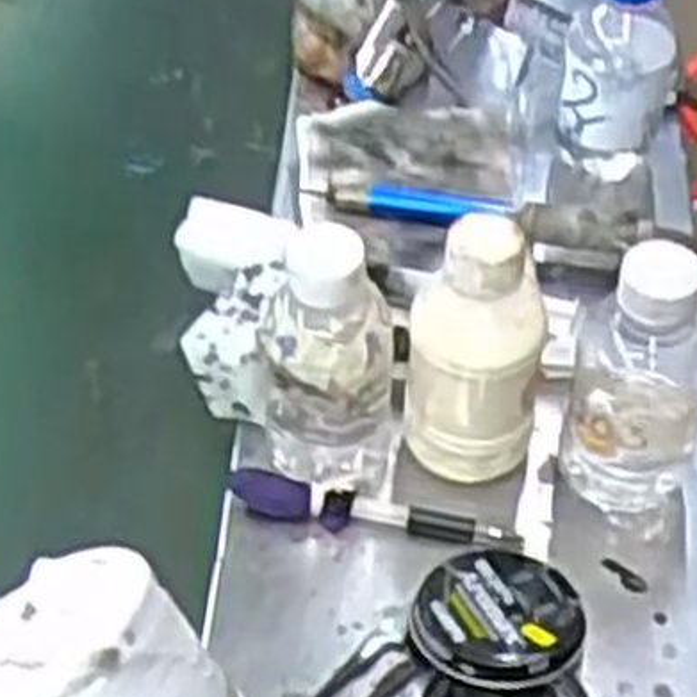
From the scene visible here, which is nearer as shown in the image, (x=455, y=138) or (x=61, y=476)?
(x=61, y=476)

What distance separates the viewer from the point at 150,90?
3.027 ft

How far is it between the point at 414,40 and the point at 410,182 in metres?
0.102

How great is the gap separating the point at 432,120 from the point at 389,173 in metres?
0.051

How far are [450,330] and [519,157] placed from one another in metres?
0.304

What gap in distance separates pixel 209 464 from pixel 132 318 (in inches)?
4.31

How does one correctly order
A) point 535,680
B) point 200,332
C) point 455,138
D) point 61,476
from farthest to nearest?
point 455,138, point 61,476, point 200,332, point 535,680

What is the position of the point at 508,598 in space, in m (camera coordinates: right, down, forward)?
(0.067, 0.105, 0.592)

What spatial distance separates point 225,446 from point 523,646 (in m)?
0.196

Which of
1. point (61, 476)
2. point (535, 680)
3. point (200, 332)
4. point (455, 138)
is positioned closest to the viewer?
point (535, 680)

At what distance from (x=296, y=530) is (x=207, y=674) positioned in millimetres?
177

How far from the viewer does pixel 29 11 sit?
3.347ft

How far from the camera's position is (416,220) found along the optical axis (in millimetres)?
746

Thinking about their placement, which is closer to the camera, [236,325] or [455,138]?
[236,325]

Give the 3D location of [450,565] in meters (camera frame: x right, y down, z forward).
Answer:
(0.044, 0.094, 0.609)

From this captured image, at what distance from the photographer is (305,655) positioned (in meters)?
0.589

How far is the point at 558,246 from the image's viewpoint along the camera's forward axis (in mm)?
754

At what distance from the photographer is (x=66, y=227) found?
0.816 metres

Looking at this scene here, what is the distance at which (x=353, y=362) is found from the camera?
0.589 meters

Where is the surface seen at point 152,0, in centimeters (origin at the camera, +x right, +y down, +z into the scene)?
(-13.5, -23.9, 97.2)

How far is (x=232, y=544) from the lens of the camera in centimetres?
62.9

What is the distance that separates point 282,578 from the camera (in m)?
0.621

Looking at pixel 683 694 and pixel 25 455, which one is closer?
pixel 683 694
